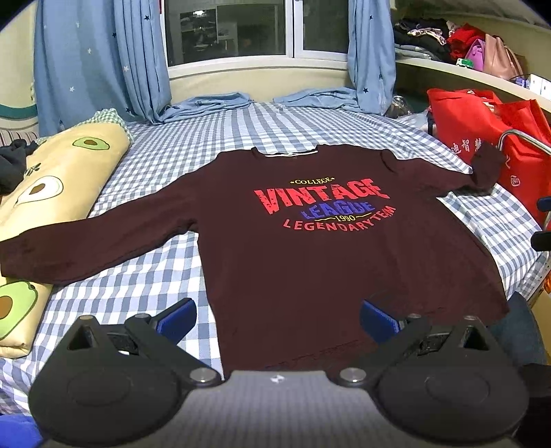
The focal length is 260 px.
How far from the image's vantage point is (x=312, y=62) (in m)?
1.32

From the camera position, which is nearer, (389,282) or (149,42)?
(389,282)

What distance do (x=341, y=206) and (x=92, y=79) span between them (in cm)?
163.2

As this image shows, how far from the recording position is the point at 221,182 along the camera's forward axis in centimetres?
51.4

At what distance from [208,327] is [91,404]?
10.08 inches

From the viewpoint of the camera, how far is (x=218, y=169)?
21.91 inches

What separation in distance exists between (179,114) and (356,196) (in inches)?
45.73

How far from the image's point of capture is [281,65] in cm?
132.0

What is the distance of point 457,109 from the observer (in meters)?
0.63

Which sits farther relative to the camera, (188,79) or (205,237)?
(188,79)

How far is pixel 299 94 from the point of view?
137.6 centimetres

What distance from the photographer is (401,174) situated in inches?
22.15

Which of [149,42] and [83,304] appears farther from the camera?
[149,42]

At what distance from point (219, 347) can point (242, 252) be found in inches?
5.83

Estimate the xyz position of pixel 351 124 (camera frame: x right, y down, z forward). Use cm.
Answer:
(31.3, -49.2, 99.5)

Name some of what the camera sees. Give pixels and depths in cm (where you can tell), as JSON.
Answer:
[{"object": "dark maroon long-sleeved shirt", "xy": [292, 248], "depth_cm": 37.7}, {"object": "avocado-print pillow", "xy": [51, 193]}]

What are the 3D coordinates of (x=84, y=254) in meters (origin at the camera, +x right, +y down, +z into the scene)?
(-0.354, 0.029, 0.367)

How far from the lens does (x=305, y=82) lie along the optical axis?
1.40m
